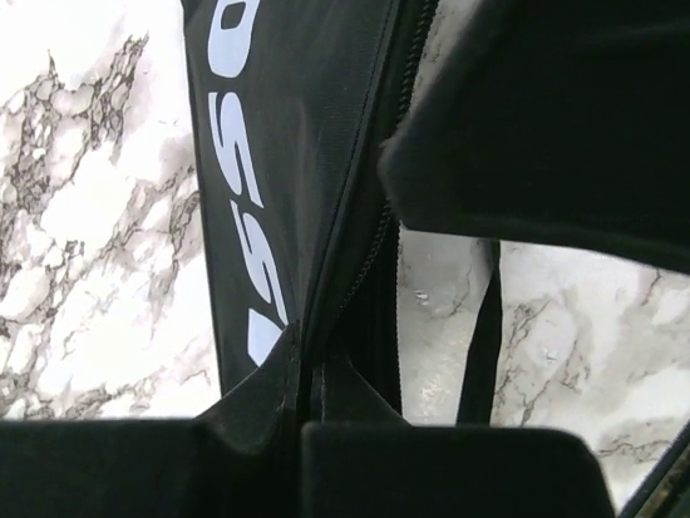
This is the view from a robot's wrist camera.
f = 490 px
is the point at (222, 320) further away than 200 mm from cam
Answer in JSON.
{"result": true}

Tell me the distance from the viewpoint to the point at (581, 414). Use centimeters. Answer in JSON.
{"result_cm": 28}

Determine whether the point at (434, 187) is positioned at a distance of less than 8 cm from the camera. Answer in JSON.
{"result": true}

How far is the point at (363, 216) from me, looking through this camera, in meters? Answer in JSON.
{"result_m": 0.10}

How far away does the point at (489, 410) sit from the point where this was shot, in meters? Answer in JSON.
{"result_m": 0.28}

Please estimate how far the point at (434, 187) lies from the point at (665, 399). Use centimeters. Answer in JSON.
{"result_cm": 29}

